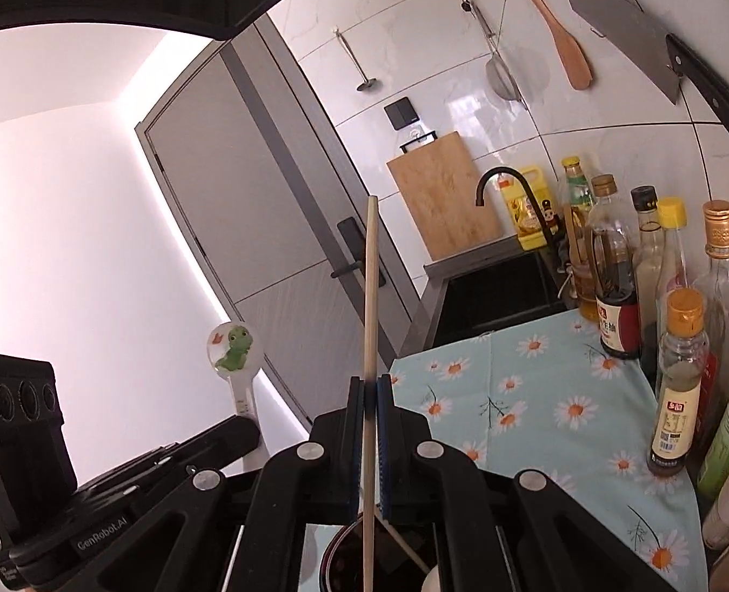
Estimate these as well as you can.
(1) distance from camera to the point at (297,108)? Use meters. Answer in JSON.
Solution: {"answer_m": 1.040}
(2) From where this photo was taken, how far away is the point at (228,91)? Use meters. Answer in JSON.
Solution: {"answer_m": 1.080}
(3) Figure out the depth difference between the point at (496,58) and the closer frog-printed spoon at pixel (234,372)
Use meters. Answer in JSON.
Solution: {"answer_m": 0.516}
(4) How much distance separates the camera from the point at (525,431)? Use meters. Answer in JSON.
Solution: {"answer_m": 0.376}
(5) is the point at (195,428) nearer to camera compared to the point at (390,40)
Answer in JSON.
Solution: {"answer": false}
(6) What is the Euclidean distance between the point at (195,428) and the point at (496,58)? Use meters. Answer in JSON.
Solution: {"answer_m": 1.772}
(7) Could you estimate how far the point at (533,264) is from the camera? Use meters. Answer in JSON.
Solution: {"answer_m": 0.923}
